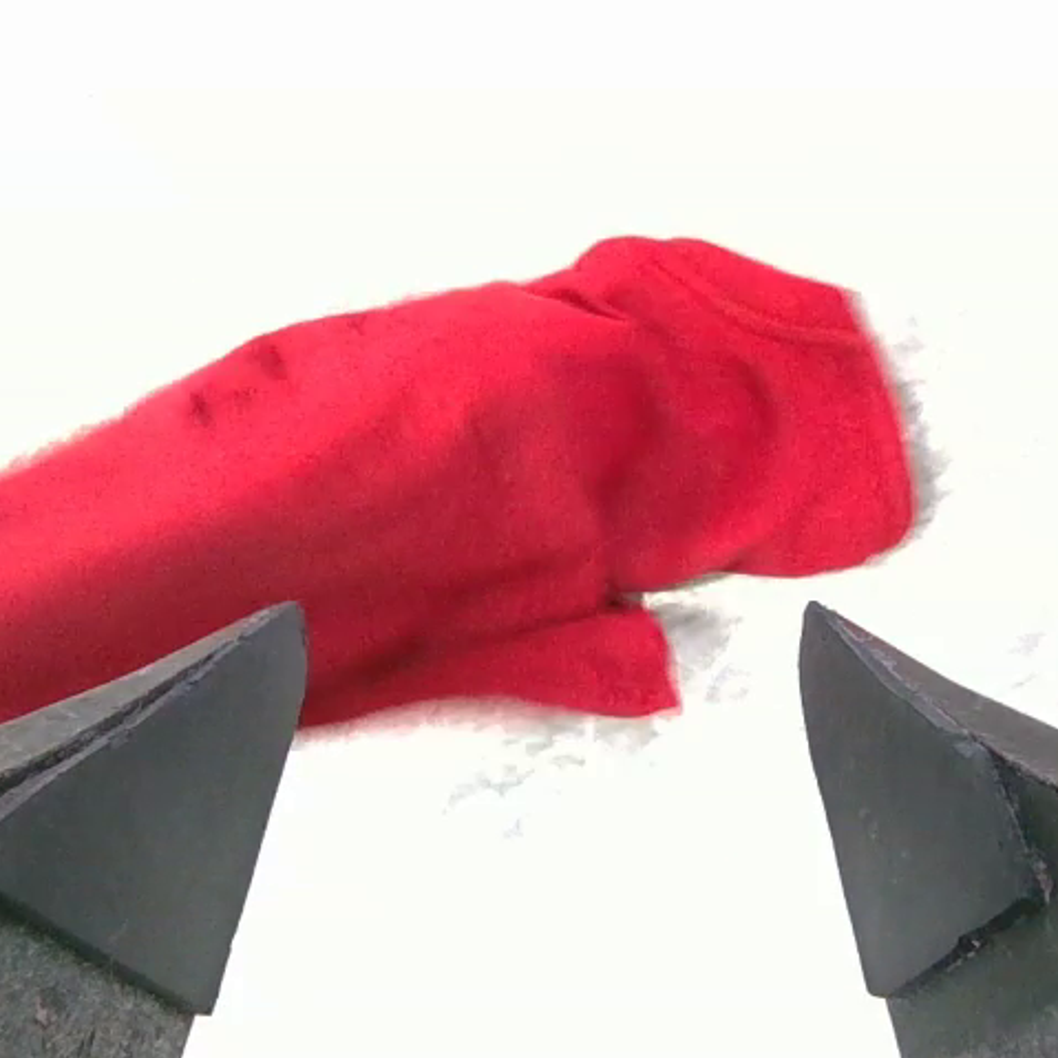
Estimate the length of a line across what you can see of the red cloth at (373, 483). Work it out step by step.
Real span ≈ 13.3 cm
Endpoints: (363, 312), (388, 705)
Span in the image = √((388 − 363)² + (705 − 312)²) = 394 px
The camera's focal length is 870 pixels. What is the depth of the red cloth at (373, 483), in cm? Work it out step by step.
Distance = focal length × real span ÷ span in the image = 870 × 13.3 ÷ 394 = 29.4 cm
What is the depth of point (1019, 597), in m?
0.29
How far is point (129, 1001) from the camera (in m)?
0.09
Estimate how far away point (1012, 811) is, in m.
0.08
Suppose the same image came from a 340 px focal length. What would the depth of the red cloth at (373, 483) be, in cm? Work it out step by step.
Distance = focal length × real span ÷ span in the image = 340 × 13.3 ÷ 394 = 11.5 cm
